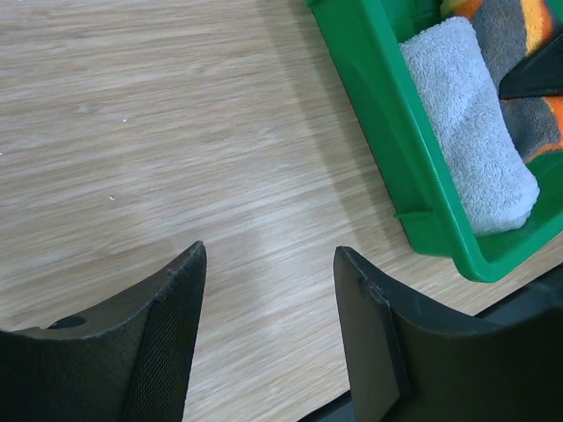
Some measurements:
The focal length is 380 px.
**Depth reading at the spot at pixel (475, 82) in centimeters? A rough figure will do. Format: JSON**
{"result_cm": 22}

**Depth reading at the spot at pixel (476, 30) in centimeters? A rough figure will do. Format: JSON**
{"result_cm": 25}

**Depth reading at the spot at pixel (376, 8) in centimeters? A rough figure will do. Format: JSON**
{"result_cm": 20}

